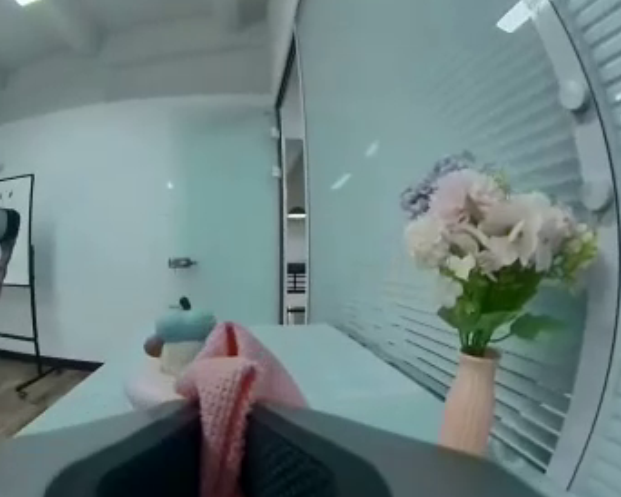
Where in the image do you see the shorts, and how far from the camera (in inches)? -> I can't see the shorts here.
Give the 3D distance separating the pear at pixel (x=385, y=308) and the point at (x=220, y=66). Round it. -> I can't answer that: there isn't a pear in the photo.
What's the depth to the point at (x=402, y=278)? Round it. -> That's 24 inches.
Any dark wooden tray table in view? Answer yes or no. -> no
